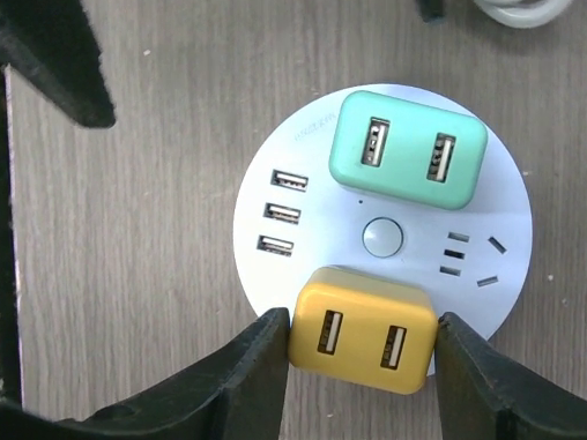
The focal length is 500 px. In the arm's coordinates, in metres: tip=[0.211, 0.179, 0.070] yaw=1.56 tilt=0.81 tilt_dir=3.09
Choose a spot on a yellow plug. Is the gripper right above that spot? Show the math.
Yellow plug: at (363, 330)
Where the gripper would land: (359, 321)
Offset right in the image ≈ 0.001 m
Offset up in the image ≈ 0.000 m
Image right, in the arm's axes = (cos(yaw), sin(yaw)) = (cos(1.56), sin(1.56)) = (0.011, 1.000)
Image up, in the arm's axes = (-sin(yaw), cos(yaw)) = (-1.000, 0.011)
Move = offset right × image right + offset up × image up = 0.001 × (0.011, 1.000) + 0.000 × (-1.000, 0.011) = (0.000, 0.001) m
Goal = tip + move = (0.211, 0.179) + (0.000, 0.001) = (0.211, 0.180) m
Length of the move = √(0.000² + 0.001²) = 0.001 m
Lined up (within 0.02 m)? 0.001 < 0.02, so yes
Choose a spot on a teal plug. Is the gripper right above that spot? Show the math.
Teal plug: at (407, 148)
Where the gripper would land: (359, 321)
Offset right in the image ≈ 0.012 m
Offset up in the image ≈ 0.049 m
Image right, in the arm's axes = (cos(yaw), sin(yaw)) = (cos(1.56), sin(1.56)) = (0.011, 1.000)
Image up, in the arm's axes = (-sin(yaw), cos(yaw)) = (-1.000, 0.011)
Move = offset right × image right + offset up × image up = 0.012 × (0.011, 1.000) + 0.049 × (-1.000, 0.011) = (-0.049, 0.013) m
Goal = tip + move = (0.211, 0.179) + (-0.049, 0.013) = (0.162, 0.192) m
Length of the move = √((-0.049)² + 0.013²) = 0.051 m
Lined up (within 0.02 m)? 0.051 ≥ 0.02, so no
